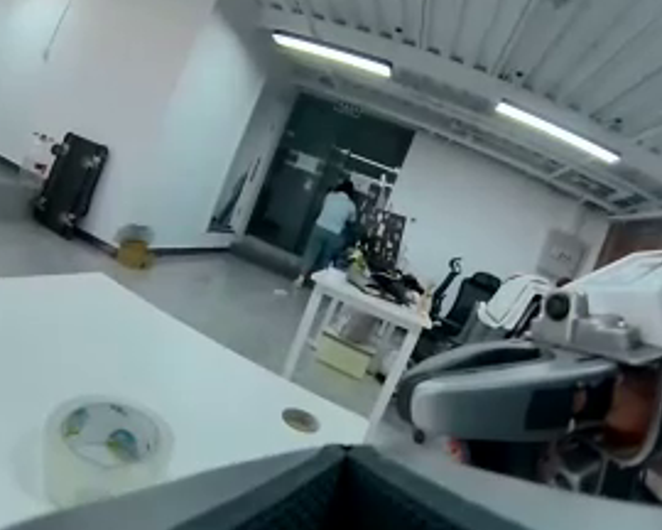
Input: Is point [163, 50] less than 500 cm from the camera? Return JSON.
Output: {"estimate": true}
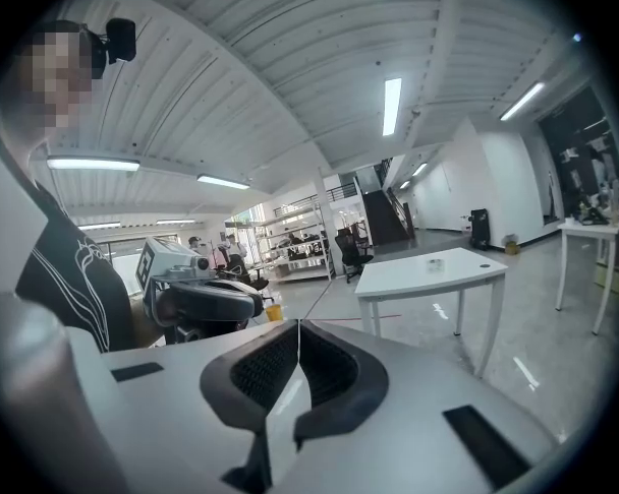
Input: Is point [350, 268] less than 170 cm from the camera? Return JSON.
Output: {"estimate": false}
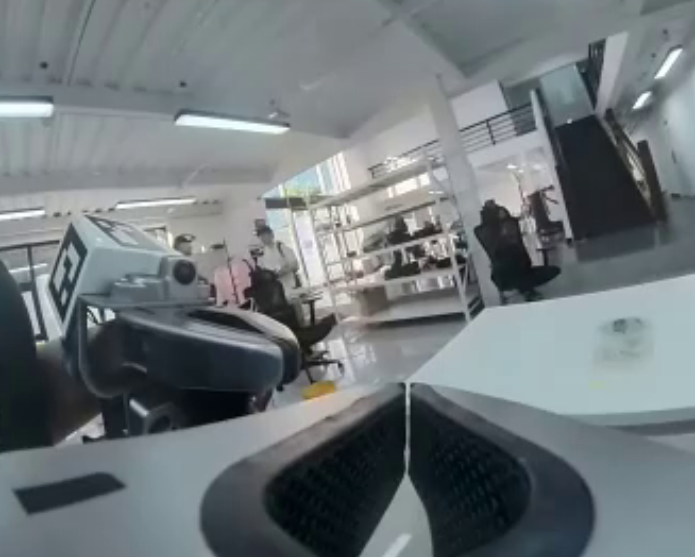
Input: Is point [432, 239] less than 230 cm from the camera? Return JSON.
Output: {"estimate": false}
